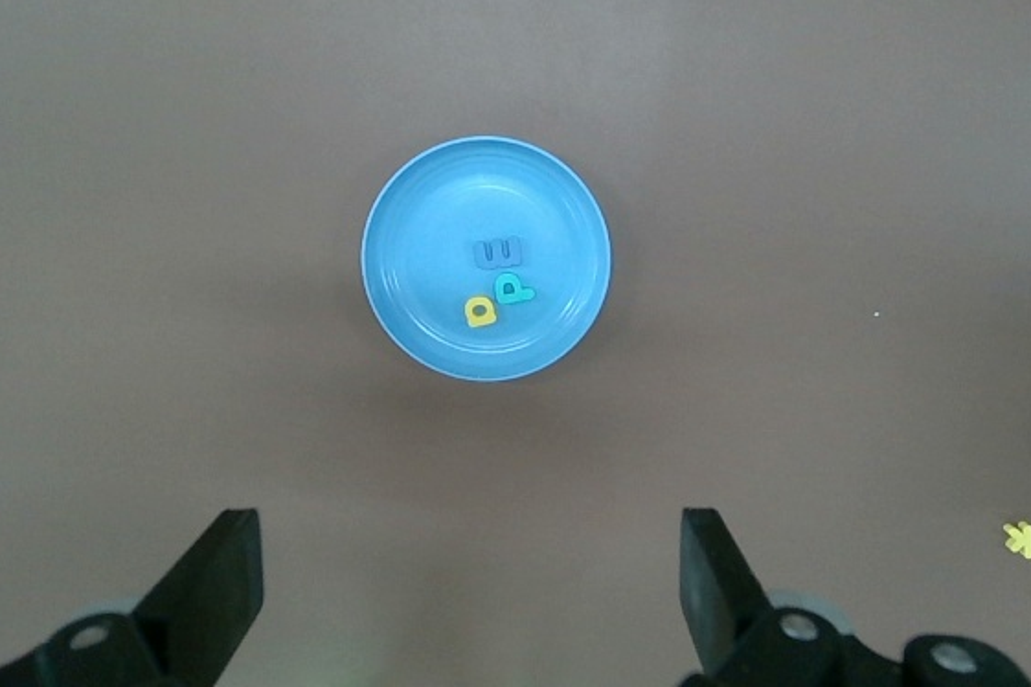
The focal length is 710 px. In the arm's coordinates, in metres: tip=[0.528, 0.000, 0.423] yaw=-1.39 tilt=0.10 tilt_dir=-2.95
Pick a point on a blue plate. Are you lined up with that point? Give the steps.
Blue plate: pixel (486, 241)
Where the gripper would land: (505, 233)
Offset right in the picture ~ -0.016 m
Offset up in the picture ~ -0.006 m
Picture right, in the arm's axes = (cos(yaw), sin(yaw)) = (cos(-1.39), sin(-1.39)) = (0.180, -0.984)
Picture up, in the arm's axes = (-sin(yaw), cos(yaw)) = (0.984, 0.180)
Move = offset right * picture right + offset up * picture up = -0.016 * (0.180, -0.984) + (-0.006) * (0.984, 0.180) = (-0.009, 0.015) m
New position = tip + move = (0.528, 0.000) + (-0.009, 0.015) = (0.519, 0.015) m
Length of the move = sqrt((-0.009)**2 + 0.015**2) = 0.017 m
Lined up (within 0.02 m)? 0.017 < 0.02, so yes
